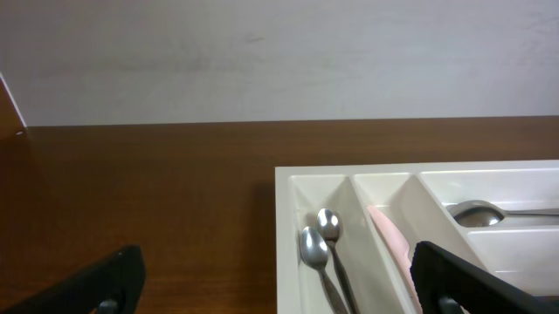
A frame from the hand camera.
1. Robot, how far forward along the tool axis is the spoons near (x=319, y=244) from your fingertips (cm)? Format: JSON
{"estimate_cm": 15.5}
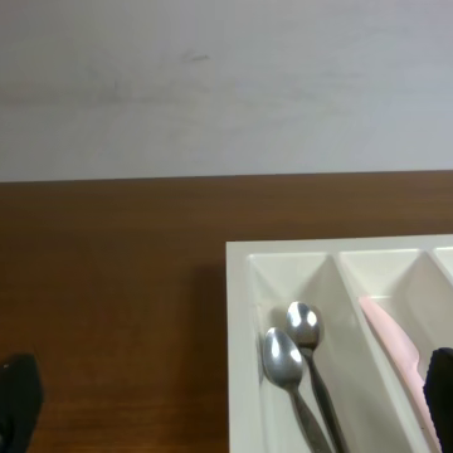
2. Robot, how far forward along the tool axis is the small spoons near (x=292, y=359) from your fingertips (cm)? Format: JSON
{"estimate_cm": 15.1}
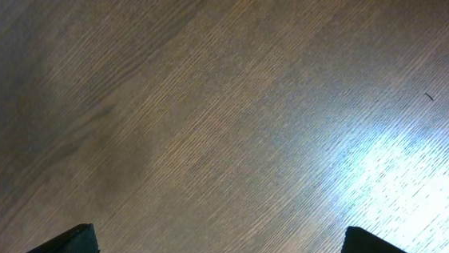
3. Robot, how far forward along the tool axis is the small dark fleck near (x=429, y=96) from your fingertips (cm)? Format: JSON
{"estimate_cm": 17.2}
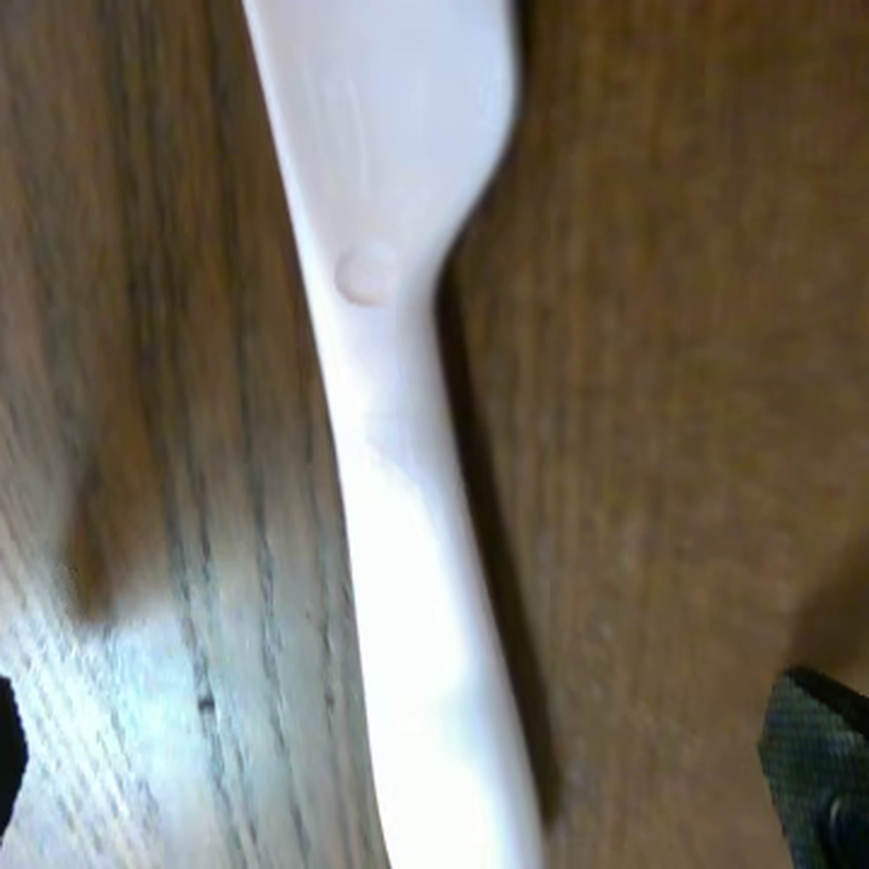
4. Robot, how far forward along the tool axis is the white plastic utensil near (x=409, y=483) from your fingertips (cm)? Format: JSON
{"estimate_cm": 0.8}
